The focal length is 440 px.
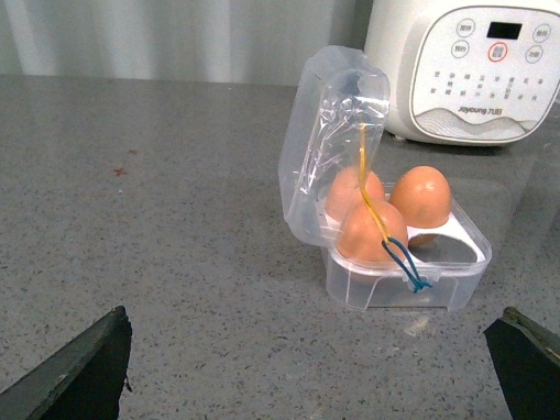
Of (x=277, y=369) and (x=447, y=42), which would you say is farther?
(x=447, y=42)

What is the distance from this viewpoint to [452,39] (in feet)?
1.418

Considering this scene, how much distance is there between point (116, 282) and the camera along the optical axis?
0.895 ft

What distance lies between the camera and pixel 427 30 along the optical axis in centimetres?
43.4

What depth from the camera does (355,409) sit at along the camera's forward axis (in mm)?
202

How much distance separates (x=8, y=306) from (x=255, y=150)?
29.1 centimetres

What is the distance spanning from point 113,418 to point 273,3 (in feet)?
2.213

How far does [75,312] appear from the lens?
24.7cm

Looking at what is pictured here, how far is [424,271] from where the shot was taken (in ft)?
0.808

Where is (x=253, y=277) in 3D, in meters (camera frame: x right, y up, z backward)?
(-0.017, -0.044, -0.284)

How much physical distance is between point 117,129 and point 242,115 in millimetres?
161

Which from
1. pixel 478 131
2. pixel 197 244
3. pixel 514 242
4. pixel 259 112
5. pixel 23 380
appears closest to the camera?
pixel 23 380

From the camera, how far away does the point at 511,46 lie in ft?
1.424

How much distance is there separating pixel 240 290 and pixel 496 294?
0.549ft

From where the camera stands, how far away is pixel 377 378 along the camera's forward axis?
21.9 cm

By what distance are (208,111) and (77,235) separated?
32.1cm

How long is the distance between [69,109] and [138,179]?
0.246 metres

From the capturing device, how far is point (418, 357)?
0.761 ft

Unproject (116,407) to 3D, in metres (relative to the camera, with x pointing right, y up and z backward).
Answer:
(-0.035, -0.042, -0.090)

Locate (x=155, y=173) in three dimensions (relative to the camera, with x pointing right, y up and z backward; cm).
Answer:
(-11.8, 3.5, -41.5)

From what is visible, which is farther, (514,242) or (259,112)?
(259,112)

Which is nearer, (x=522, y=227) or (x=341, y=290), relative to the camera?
(x=341, y=290)

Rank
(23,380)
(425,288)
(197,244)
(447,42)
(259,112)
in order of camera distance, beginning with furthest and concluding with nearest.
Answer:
(259,112), (447,42), (197,244), (425,288), (23,380)
